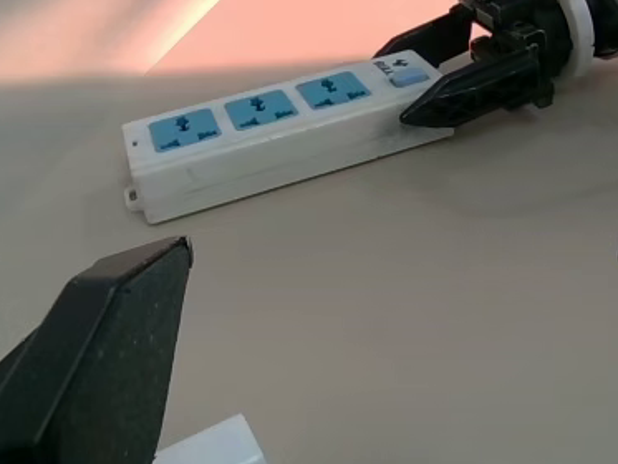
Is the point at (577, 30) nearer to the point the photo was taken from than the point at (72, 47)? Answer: Yep
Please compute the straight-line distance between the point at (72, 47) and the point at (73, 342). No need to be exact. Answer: ~569 millimetres
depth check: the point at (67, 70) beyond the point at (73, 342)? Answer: Yep
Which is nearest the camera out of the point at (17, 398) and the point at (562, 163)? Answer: The point at (17, 398)
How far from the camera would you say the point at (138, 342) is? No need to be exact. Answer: ~81 millimetres
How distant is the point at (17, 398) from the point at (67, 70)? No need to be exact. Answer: ~528 millimetres
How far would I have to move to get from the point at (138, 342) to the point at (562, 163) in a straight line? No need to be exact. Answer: ~322 millimetres
